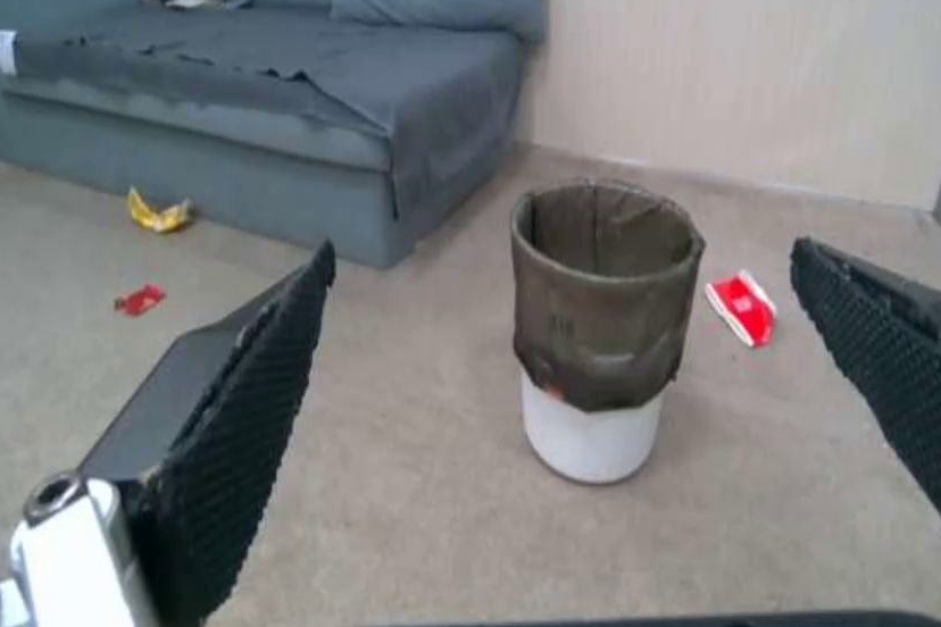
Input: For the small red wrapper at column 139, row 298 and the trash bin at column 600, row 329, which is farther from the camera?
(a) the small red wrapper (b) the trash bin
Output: a
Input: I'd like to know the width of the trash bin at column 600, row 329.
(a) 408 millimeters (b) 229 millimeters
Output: b
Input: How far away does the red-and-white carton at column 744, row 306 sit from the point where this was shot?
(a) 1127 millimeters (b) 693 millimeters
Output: a
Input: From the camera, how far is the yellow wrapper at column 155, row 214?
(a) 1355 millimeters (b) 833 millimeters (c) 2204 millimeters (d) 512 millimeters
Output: a
